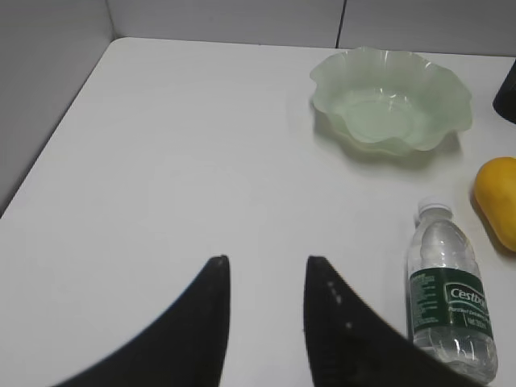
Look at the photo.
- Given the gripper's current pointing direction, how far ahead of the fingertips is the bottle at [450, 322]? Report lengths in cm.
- The bottle at [450, 322] is 14.6cm ahead.
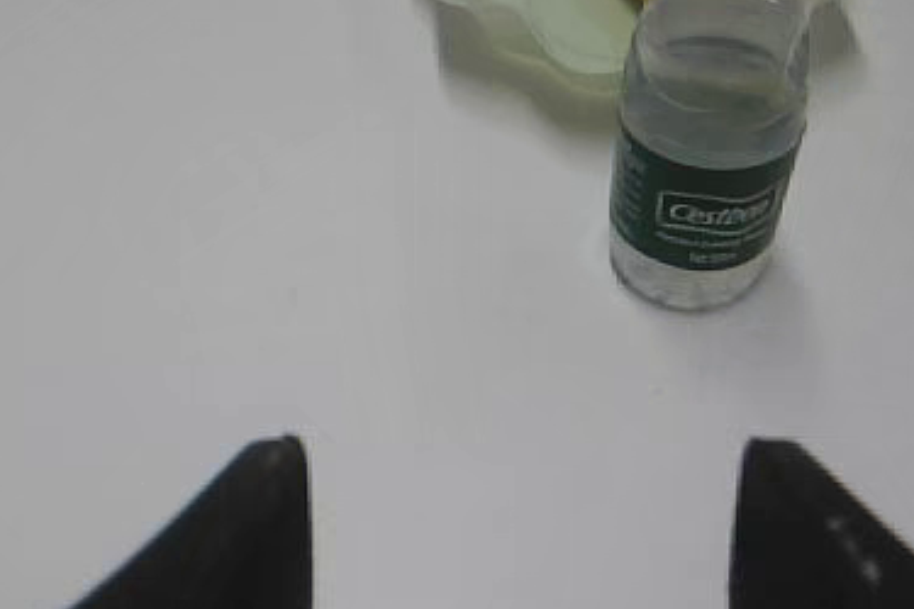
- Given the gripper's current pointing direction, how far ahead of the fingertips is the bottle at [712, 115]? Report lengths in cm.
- The bottle at [712, 115] is 26.1cm ahead.
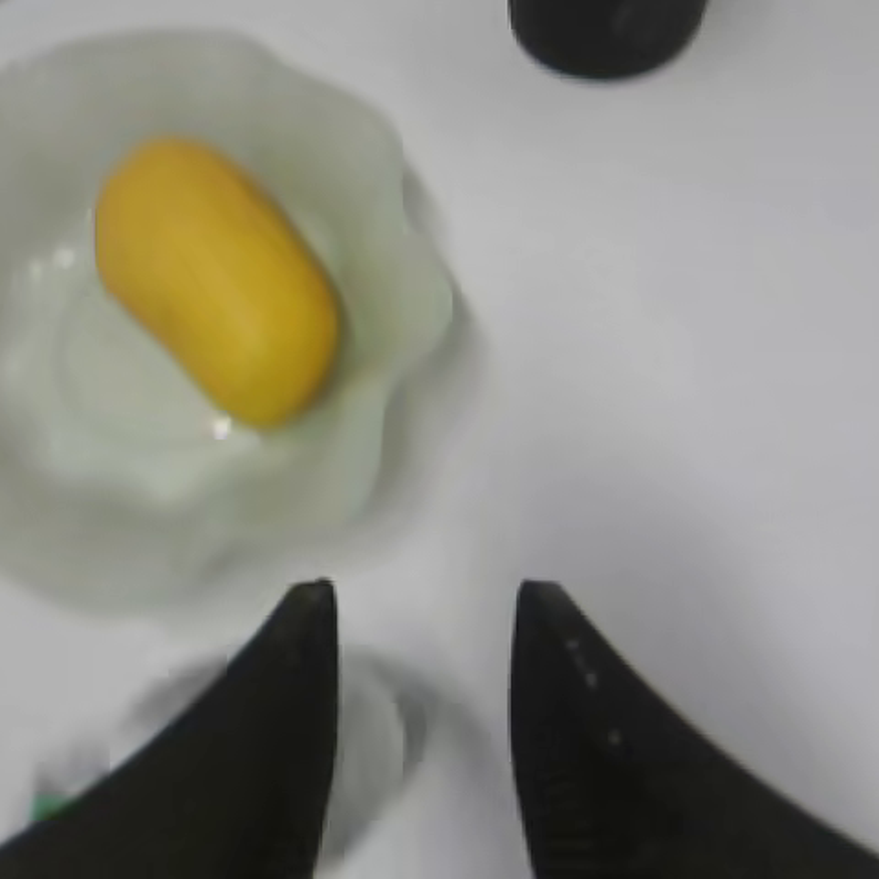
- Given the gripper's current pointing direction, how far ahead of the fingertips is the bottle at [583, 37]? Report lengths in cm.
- The bottle at [583, 37] is 26.5cm ahead.
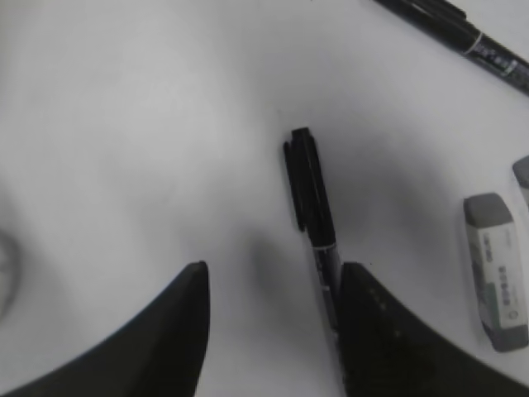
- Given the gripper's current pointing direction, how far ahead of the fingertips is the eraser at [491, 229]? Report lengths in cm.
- The eraser at [491, 229] is 5.6cm ahead.
